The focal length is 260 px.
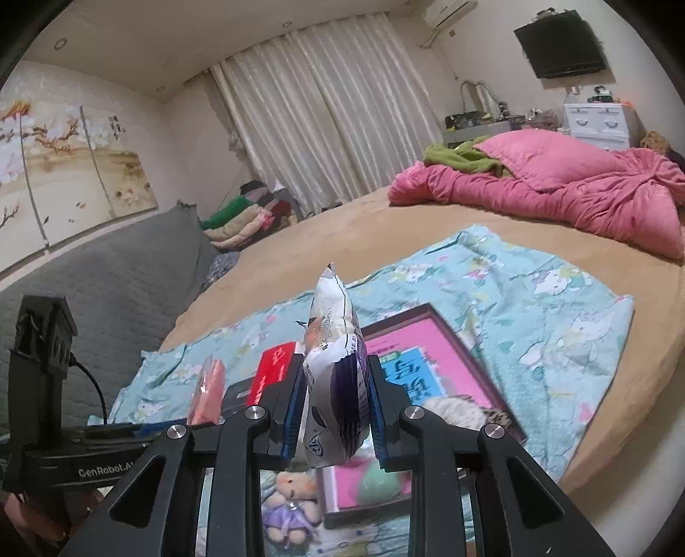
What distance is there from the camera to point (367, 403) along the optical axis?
0.102m

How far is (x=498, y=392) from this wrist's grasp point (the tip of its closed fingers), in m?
0.229

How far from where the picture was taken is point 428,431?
0.225 ft

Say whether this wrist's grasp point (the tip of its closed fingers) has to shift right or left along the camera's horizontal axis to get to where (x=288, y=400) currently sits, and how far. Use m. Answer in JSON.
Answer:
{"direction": "left", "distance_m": 0.018}

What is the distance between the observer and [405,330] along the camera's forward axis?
451 millimetres

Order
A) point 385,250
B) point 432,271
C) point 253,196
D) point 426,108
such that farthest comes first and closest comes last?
point 426,108 > point 253,196 > point 385,250 > point 432,271

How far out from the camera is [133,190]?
1374 millimetres

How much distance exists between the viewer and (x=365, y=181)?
110.62 inches

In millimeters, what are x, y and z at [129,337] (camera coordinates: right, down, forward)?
(-825, 175, 799)

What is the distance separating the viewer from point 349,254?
90.6cm

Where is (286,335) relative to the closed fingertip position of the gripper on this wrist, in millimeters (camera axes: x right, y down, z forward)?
(-124, 65, 493)

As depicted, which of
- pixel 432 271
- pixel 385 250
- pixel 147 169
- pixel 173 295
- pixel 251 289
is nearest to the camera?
pixel 432 271

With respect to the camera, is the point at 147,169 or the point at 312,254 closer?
the point at 312,254

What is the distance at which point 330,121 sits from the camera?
2.473 m

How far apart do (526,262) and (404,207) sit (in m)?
0.786

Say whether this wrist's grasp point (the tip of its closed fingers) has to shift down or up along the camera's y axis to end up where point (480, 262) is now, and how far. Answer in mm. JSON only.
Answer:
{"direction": "up", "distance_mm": 103}

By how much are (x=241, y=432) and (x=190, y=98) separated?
11.588 feet

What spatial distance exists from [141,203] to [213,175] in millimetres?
1274

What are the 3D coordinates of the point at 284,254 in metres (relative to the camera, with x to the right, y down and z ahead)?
(-0.260, -0.186, 1.255)

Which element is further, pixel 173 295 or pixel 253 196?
pixel 253 196

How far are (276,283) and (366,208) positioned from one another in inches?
30.59

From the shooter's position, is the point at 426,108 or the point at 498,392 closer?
the point at 498,392

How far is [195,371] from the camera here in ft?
2.086

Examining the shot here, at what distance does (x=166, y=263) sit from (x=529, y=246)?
160.4cm

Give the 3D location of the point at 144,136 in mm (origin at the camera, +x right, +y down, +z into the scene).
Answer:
(-1753, -1420, 1603)

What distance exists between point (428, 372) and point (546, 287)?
0.874 ft

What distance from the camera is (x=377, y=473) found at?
213mm
